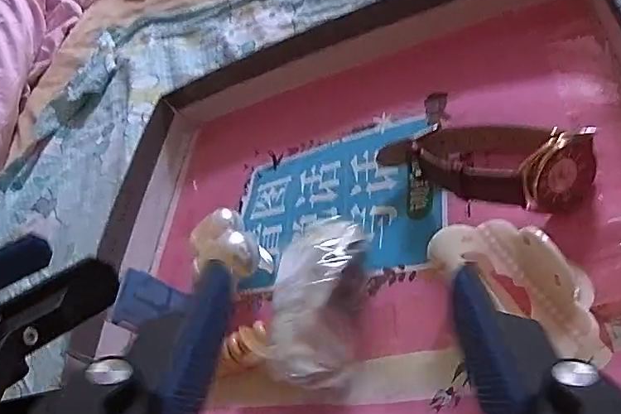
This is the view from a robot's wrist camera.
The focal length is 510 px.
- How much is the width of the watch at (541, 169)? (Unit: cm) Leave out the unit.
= 3.3
